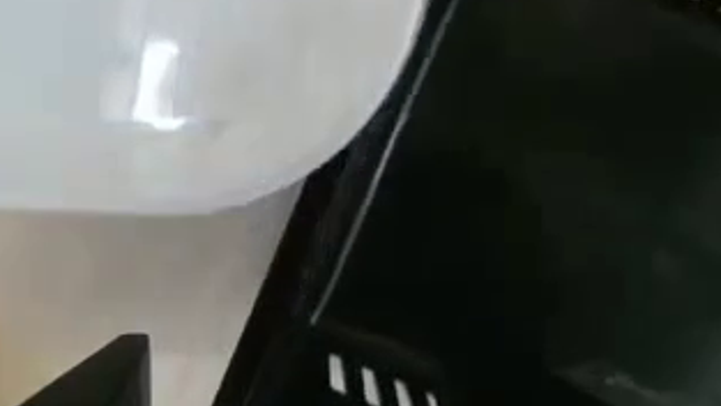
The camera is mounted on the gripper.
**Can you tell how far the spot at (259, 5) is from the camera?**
15.1 cm

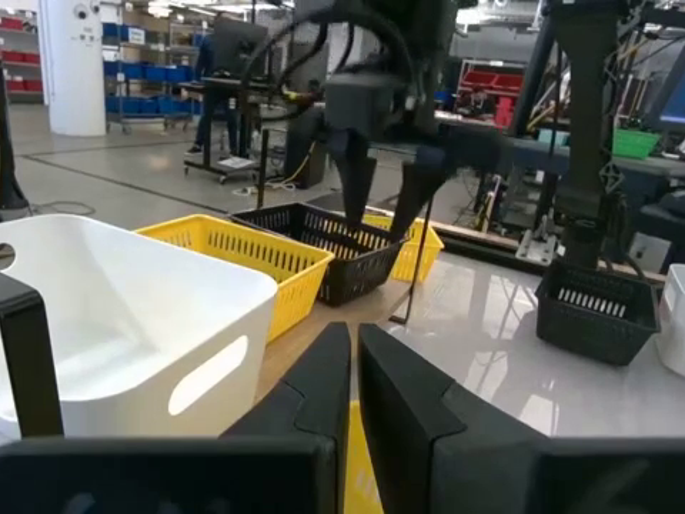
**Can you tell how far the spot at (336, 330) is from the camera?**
9.9 cm

